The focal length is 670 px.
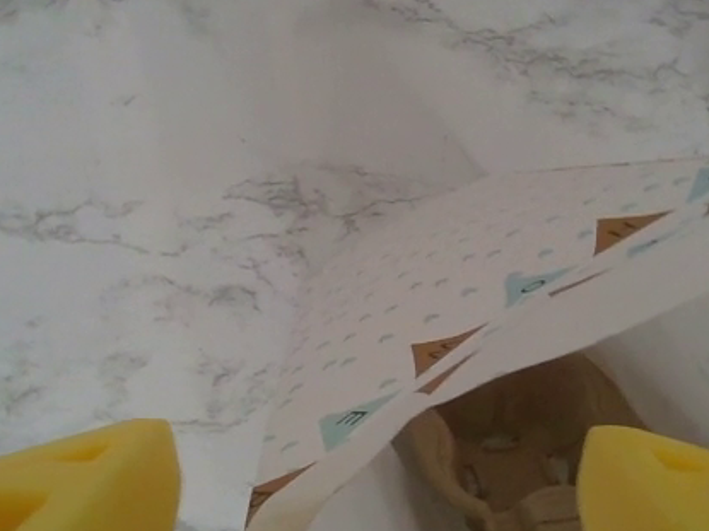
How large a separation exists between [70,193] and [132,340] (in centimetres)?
8.0

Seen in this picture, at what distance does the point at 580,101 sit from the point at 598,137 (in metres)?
0.022

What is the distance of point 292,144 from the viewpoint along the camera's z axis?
338 mm

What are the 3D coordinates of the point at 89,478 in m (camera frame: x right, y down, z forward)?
(-0.029, 0.024, 0.074)

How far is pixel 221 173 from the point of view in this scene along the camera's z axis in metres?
0.337

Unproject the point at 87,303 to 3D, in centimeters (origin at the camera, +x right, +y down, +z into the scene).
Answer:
(-13.5, 1.9, 34.0)

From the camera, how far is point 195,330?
1.132ft

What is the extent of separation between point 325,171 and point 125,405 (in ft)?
0.519

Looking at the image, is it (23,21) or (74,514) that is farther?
(23,21)

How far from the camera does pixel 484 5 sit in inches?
13.26

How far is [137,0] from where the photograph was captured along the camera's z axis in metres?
0.326

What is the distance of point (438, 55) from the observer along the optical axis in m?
0.338

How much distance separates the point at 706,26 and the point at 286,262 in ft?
0.840

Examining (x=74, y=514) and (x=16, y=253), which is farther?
(x=16, y=253)

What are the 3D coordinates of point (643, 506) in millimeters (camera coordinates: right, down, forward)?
(32, 27, 74)

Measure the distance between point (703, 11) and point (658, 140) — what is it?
0.238 feet

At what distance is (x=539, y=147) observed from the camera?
34.6 cm

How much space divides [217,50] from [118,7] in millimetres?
52

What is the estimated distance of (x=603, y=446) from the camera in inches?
3.39

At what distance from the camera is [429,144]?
343 mm
